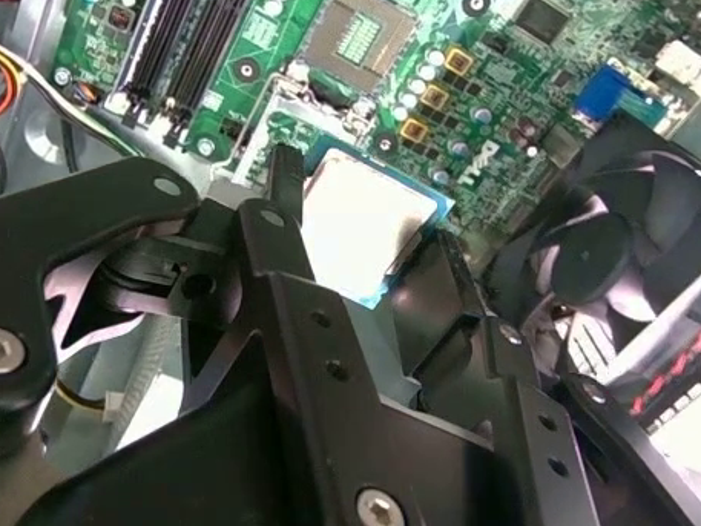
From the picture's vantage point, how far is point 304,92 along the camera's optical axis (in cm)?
27.9

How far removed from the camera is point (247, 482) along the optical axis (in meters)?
0.07

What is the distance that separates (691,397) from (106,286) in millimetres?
168

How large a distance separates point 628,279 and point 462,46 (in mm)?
129

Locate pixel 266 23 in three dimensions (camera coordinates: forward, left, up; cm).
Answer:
(26.5, 3.7, 10.6)

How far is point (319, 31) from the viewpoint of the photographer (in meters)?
0.27

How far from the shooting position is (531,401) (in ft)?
0.32

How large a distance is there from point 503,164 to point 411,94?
0.06 m

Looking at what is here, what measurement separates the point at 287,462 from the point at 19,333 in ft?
0.11

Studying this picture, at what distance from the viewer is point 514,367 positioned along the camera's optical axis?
110 mm

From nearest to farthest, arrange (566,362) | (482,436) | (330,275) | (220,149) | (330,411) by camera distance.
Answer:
(330,411) < (482,436) < (330,275) < (566,362) < (220,149)

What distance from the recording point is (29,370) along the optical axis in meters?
0.06

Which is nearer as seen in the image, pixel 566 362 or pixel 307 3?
pixel 566 362

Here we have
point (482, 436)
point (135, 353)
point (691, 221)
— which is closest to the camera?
point (482, 436)

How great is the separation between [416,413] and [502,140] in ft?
0.77

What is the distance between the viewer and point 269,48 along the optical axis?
27.1 cm

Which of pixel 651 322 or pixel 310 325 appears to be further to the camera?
pixel 651 322

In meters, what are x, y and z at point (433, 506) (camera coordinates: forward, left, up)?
(0.077, -0.010, -0.031)

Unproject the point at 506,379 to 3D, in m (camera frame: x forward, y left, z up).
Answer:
(0.104, -0.026, -0.020)

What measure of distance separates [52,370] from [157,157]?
0.26 meters

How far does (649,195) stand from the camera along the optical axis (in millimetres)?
215

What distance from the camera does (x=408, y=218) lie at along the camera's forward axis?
150mm

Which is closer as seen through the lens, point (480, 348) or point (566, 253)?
point (480, 348)
